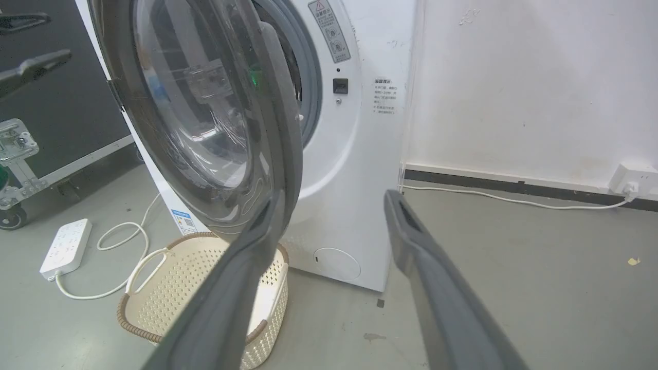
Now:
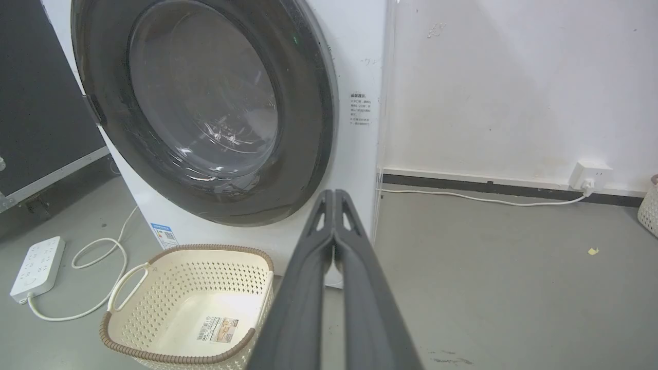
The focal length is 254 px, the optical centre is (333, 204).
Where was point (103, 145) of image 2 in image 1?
[128, 132]
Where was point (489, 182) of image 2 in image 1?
[520, 182]
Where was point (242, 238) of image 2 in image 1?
hidden
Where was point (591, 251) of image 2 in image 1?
[631, 261]
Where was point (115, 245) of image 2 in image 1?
[138, 230]
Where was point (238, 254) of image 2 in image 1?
hidden
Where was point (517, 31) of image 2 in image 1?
[560, 18]
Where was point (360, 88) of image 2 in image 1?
[386, 73]
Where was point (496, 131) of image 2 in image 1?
[531, 126]
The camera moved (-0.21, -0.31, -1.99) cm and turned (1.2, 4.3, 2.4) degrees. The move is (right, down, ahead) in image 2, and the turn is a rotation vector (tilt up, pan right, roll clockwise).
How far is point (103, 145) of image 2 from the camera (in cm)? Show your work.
Match in image 1: (128, 132)
Lens distortion: too large to triangulate
Depth: about 107.9 cm
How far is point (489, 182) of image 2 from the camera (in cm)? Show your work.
Match in image 1: (520, 182)
Lens distortion: small
Corrected for the turn = (520, 182) rotated by (-1.2, -4.3, -2.4) degrees = (491, 181)
Parallax in x = 491 - 489 = 2 px, too small to triangulate
Depth: about 91.0 cm
